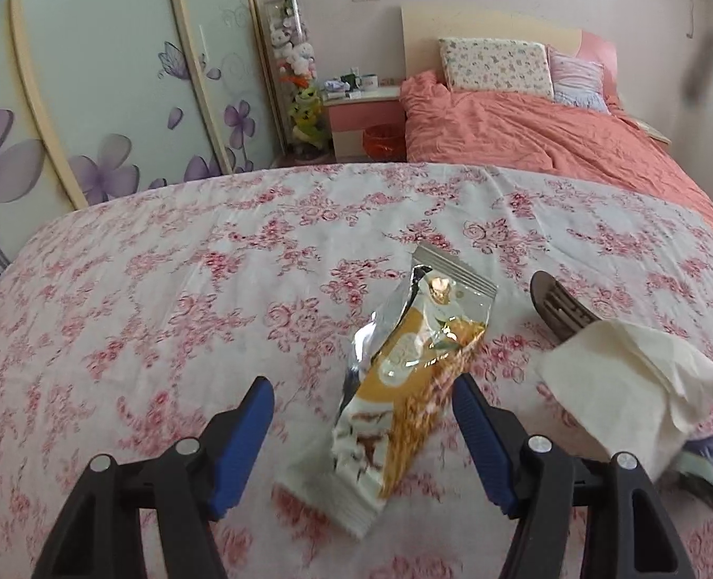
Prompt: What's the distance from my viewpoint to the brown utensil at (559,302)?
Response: Roughly 15.5 centimeters

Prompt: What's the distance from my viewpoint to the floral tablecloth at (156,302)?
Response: Roughly 21.2 centimeters

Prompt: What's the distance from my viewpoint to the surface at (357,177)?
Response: Roughly 29.9 centimeters

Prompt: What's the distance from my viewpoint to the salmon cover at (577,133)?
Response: Roughly 107.4 centimeters

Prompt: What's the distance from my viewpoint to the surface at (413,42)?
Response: Roughly 148.4 centimeters

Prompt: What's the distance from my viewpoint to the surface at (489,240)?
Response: Roughly 21.6 centimeters

